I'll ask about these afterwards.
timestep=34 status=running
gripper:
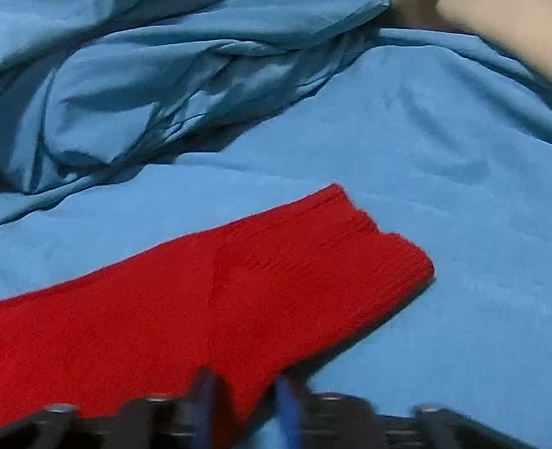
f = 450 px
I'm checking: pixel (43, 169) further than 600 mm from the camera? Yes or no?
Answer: No.
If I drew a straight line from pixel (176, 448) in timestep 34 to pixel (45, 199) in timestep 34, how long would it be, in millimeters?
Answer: 281
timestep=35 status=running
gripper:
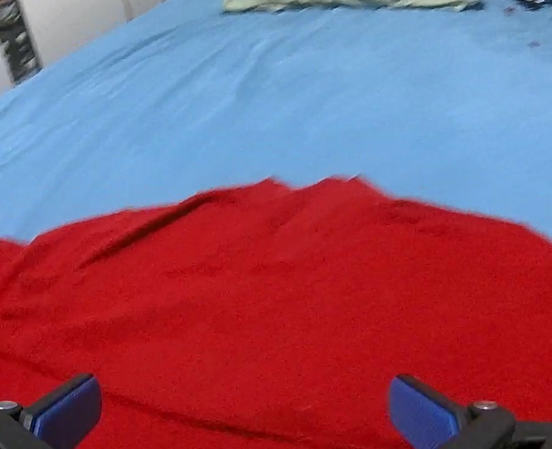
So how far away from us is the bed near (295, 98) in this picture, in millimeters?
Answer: 563
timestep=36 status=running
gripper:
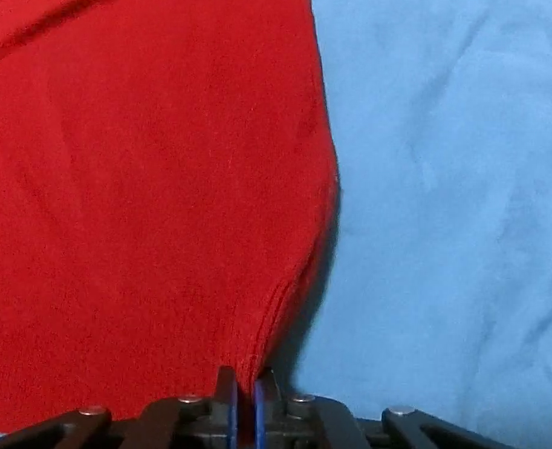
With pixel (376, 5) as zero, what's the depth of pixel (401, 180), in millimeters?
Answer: -83
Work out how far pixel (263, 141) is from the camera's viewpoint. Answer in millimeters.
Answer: 228
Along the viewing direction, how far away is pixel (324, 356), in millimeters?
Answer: 180
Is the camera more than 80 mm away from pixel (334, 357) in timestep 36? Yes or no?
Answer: Yes.
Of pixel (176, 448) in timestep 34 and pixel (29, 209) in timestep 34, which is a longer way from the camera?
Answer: pixel (29, 209) in timestep 34
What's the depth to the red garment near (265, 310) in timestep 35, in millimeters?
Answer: 265
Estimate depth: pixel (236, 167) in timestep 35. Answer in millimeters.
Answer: 416
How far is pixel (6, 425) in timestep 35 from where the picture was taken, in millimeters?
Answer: 73
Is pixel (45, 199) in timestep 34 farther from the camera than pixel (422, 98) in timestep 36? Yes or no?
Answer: Yes.
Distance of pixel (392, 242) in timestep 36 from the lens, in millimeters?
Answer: 206
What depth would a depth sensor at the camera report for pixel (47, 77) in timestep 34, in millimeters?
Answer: 322
